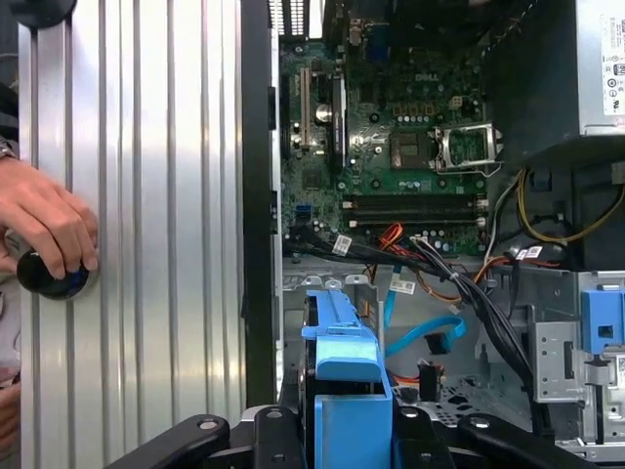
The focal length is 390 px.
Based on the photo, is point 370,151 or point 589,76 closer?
point 589,76

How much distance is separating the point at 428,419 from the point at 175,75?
18.25 inches

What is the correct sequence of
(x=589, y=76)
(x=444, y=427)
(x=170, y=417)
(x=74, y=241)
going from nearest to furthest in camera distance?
1. (x=444, y=427)
2. (x=589, y=76)
3. (x=74, y=241)
4. (x=170, y=417)

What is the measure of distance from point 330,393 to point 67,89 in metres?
0.503

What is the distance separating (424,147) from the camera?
43.6 cm

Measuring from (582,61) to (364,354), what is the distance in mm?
323

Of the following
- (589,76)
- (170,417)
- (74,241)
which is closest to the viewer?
(589,76)

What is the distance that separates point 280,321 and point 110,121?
1.098ft

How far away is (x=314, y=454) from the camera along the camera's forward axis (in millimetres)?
103

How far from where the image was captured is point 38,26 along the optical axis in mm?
450

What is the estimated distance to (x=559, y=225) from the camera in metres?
0.446

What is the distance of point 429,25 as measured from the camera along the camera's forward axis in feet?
1.211

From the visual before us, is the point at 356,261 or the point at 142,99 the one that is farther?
the point at 142,99

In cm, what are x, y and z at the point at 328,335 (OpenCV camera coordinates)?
(0.6, 3.1, 12.6)

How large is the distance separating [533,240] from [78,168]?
0.534m

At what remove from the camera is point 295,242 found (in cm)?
40.0

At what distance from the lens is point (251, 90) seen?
27.6cm

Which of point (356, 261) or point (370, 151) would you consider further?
point (370, 151)

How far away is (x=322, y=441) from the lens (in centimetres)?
10.2

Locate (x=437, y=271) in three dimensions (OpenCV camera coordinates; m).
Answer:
(0.125, 0.032, 0.380)

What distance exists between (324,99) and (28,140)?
0.347 meters

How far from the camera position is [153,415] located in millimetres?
446

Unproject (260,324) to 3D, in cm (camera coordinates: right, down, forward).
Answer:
(-3.5, 6.1, 27.4)
